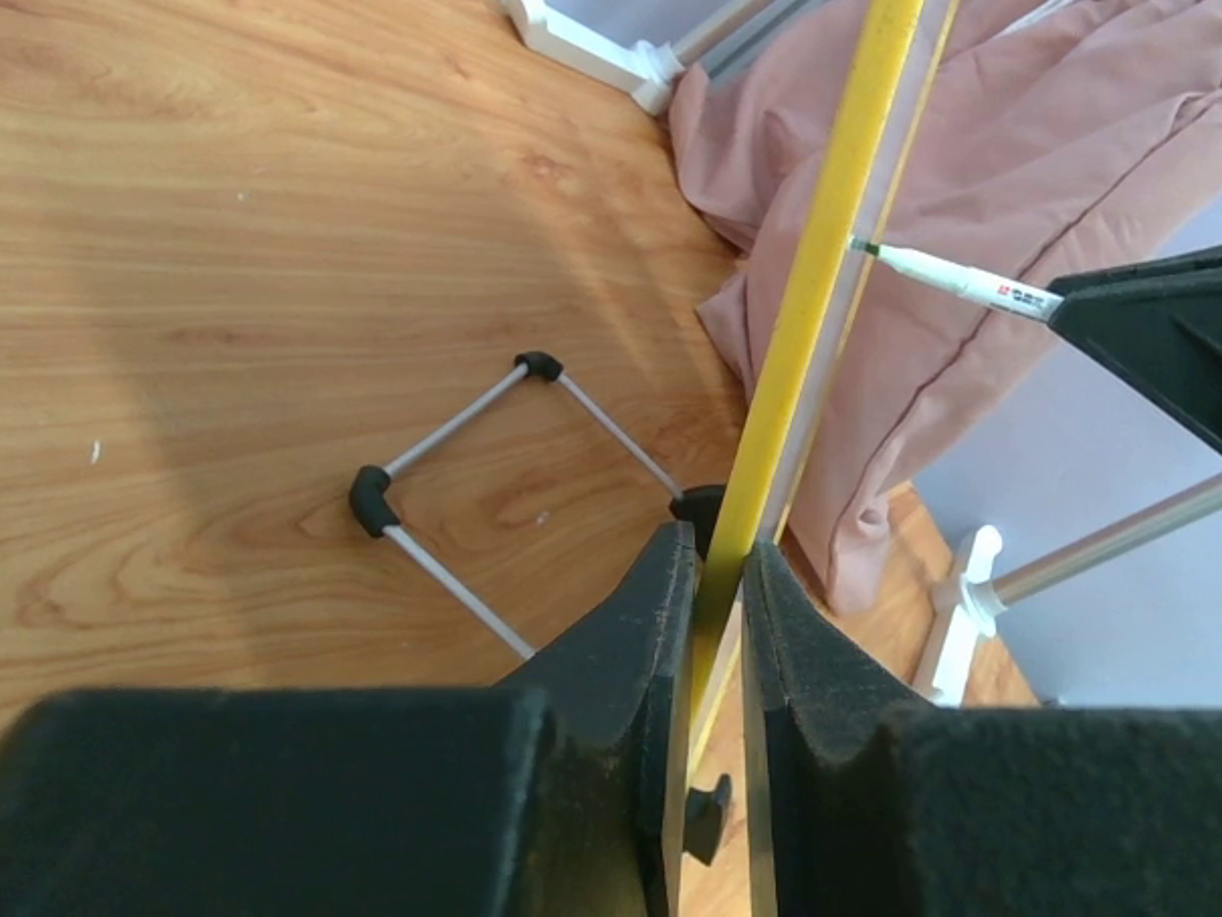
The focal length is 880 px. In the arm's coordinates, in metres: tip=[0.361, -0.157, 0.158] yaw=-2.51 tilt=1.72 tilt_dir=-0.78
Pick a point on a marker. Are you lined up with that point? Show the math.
Marker: at (976, 285)
Going straight down, the gripper lands at: (260, 834)
Gap right in the image ≈ 0.066 m
Gap up in the image ≈ 0.136 m
Image right, in the arm's axes = (cos(yaw), sin(yaw)) = (cos(-2.51), sin(-2.51)) = (-0.807, -0.590)
Image up, in the arm's axes = (-sin(yaw), cos(yaw)) = (0.590, -0.807)
Move = gap right * image right + gap up * image up = 0.066 * (-0.807, -0.590) + 0.136 * (0.590, -0.807) = (0.027, -0.149) m
New position = tip + move = (0.361, -0.157) + (0.027, -0.149) = (0.388, -0.306) m
Distance to move = sqrt(0.027^2 + (-0.149)^2) = 0.151 m
Lined up (within 0.02 m)? 0.151 >= 0.02, so no
